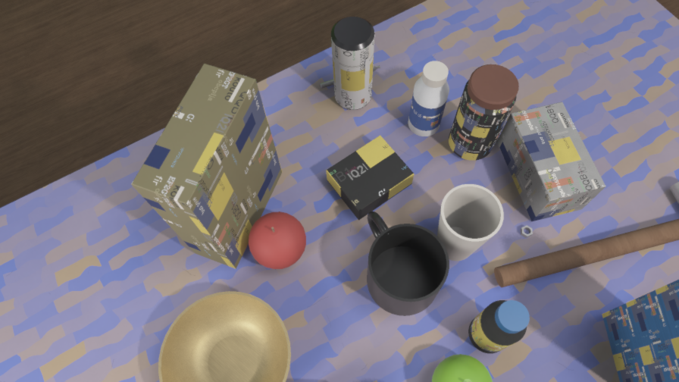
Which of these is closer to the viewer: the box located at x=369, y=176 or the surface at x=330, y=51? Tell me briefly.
Should be the box located at x=369, y=176.
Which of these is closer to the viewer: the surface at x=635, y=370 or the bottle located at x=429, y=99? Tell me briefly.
Should be the surface at x=635, y=370.
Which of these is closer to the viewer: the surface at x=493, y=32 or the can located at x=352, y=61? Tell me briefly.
Should be the can located at x=352, y=61.
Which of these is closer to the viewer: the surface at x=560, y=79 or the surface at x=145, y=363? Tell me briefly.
Should be the surface at x=145, y=363.
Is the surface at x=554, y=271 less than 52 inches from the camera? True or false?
true
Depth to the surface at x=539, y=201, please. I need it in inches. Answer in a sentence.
The depth is 24.1 inches.
